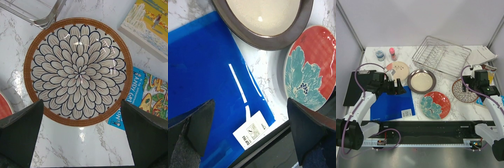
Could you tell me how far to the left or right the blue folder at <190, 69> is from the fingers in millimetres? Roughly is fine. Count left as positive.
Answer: 92
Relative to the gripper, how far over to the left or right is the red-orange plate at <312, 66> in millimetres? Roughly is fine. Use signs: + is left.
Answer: -160
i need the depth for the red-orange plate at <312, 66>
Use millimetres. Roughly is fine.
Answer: 354
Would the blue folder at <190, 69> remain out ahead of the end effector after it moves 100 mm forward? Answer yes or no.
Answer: no
